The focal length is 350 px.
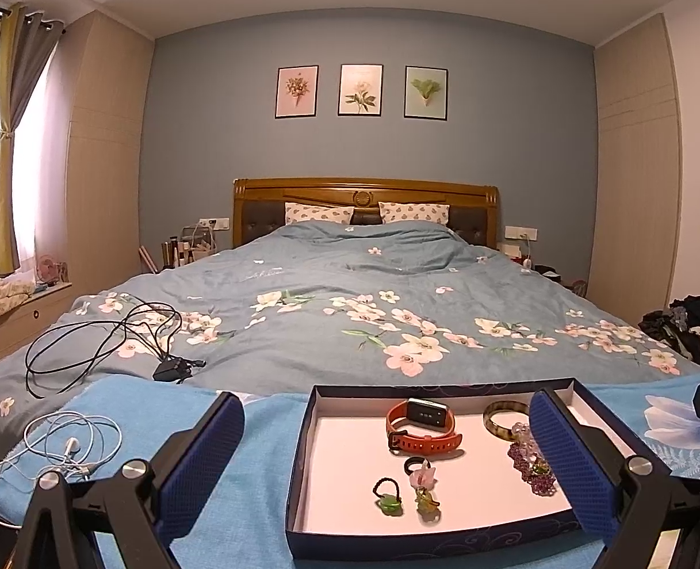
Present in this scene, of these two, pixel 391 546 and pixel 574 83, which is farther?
pixel 574 83

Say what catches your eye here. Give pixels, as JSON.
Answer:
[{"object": "rubbery orange watch band", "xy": [424, 431]}]

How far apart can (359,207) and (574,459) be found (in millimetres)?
2233

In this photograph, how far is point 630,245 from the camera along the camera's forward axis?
5.785ft

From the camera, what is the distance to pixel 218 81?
7.312ft

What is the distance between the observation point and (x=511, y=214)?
2268 millimetres

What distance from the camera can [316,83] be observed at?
218.7 cm

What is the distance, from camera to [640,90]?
4.725 feet

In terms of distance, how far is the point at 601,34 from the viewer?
1.613 metres

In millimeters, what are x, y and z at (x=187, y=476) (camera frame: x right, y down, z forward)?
(-41, 46, 70)

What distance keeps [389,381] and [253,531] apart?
366mm

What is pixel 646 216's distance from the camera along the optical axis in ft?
5.187

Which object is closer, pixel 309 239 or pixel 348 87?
pixel 309 239

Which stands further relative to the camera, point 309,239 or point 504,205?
point 504,205

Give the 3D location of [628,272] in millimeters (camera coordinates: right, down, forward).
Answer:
(1803, -92, 1782)

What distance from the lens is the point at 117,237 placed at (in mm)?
2268

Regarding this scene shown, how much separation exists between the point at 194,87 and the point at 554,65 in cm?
274.5

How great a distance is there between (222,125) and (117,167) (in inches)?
34.55
